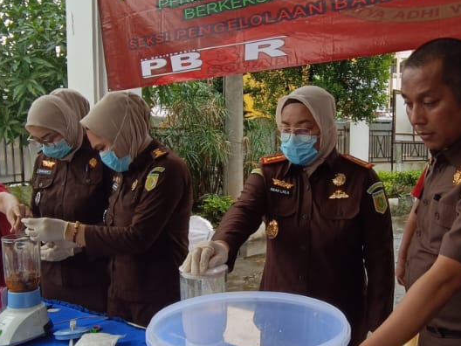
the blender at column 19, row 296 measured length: 31 cm
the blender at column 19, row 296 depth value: 177 cm
